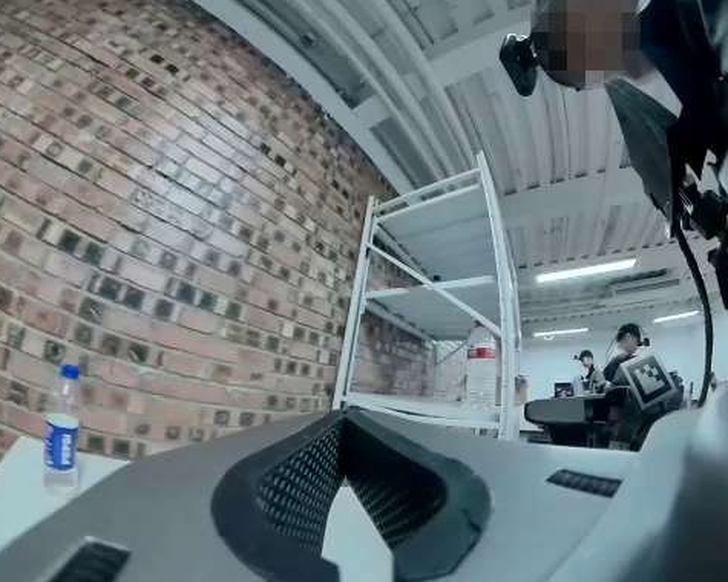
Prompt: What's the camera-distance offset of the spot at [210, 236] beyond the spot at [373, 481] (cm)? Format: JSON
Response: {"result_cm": 50.4}

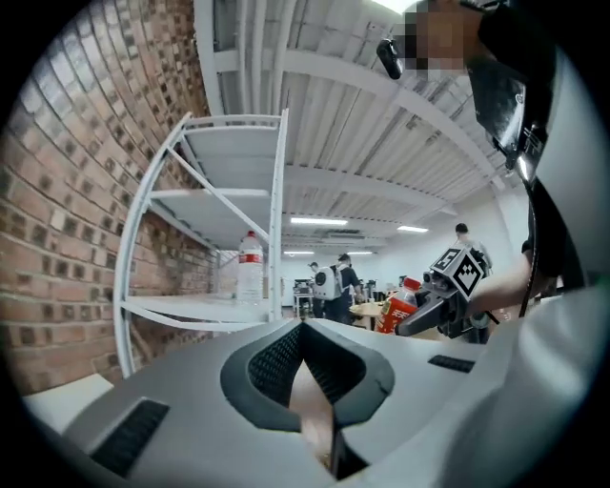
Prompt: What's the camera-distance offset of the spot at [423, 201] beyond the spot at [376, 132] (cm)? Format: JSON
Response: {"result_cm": 119.1}

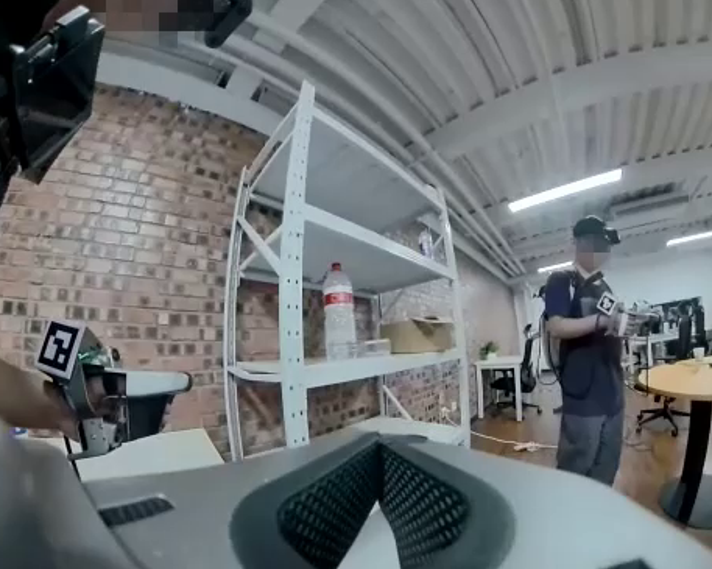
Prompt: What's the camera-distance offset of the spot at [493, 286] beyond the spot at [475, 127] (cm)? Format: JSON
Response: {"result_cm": 244.8}

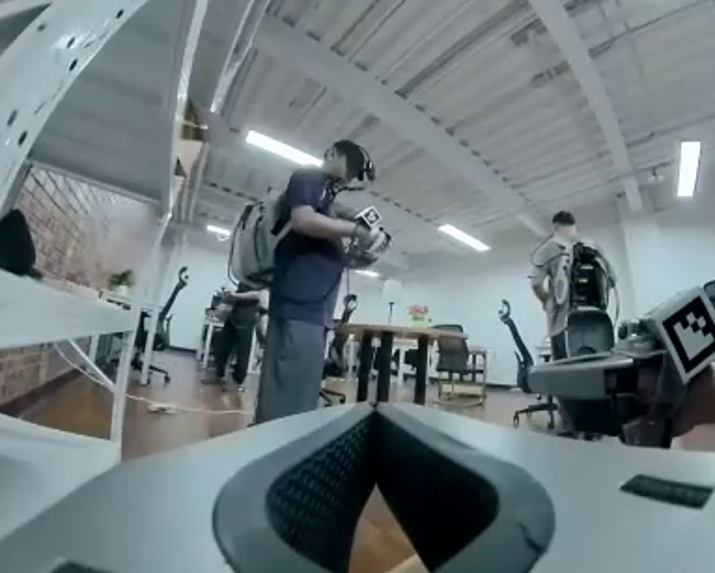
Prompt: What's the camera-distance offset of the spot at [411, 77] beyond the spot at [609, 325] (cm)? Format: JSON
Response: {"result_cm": 81.4}

